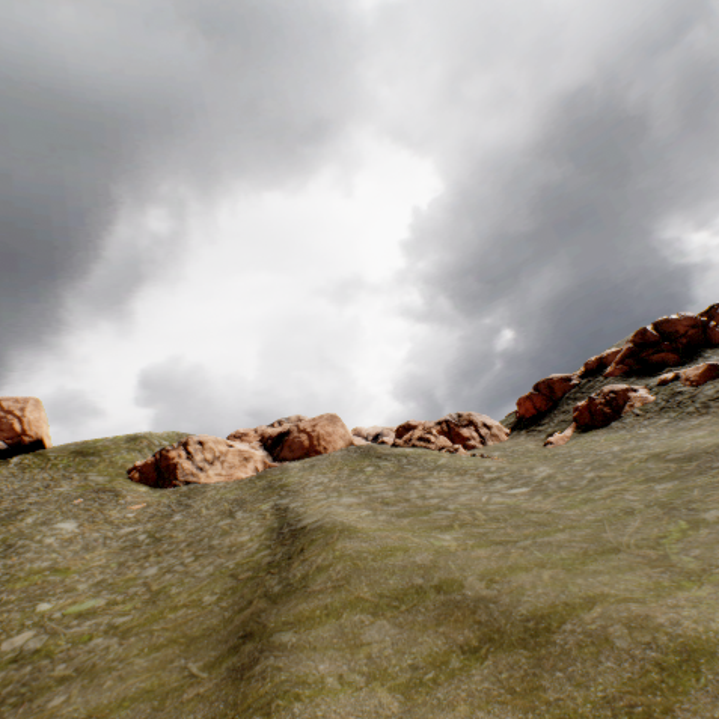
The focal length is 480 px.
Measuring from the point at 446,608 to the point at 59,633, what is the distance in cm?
1675

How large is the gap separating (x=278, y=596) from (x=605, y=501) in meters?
14.8

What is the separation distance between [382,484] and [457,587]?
60.3ft

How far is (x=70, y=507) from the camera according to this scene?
42042 mm

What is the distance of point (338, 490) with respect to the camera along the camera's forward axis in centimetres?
3244

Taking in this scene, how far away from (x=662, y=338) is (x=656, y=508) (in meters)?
35.9

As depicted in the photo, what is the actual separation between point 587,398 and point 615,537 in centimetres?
3453

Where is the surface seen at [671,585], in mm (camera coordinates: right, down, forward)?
(8189, 5970, 12283)

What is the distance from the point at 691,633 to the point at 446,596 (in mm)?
6414

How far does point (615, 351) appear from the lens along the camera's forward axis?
50.8 m

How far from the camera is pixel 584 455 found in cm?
3233

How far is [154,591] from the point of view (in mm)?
22452

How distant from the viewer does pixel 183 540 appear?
30292 mm

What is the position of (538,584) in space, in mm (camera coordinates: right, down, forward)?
(5183, 6522, 13601)

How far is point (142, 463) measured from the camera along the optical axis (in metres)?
56.4

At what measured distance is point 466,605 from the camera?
13467 millimetres

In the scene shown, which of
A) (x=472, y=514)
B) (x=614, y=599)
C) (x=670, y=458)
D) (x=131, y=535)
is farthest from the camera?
(x=131, y=535)

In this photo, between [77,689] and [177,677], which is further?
[77,689]

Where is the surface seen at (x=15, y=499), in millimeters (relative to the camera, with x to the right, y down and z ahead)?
(-33687, 13962, 47858)

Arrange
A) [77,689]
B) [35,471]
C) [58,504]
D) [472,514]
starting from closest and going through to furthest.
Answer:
[77,689] < [472,514] < [58,504] < [35,471]

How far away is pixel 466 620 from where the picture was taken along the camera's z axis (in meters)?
12.8

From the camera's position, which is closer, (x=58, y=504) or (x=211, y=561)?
(x=211, y=561)

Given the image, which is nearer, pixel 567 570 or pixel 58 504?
pixel 567 570
